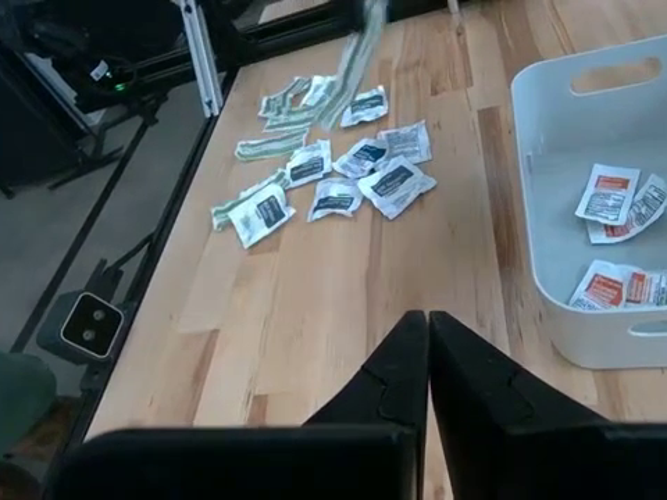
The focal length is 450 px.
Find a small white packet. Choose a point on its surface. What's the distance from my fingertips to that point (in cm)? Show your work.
Where the fingertips would meet: at (432, 325), depth ≈ 10.9 cm
Small white packet: at (406, 139), depth ≈ 42.4 cm
Forward = object depth - fingertip depth = 42.4 - 10.9 = 31.5 cm
Right of the fingertips ≈ 0.6 cm
Down from the fingertips ≈ -12.1 cm
Total distance = √(forward² + right² + down²) = √(31.5² + 0.6² + (-12.1)²) = 33.7 cm
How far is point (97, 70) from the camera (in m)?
0.672
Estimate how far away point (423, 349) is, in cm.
8.3
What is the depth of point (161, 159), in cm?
226.5
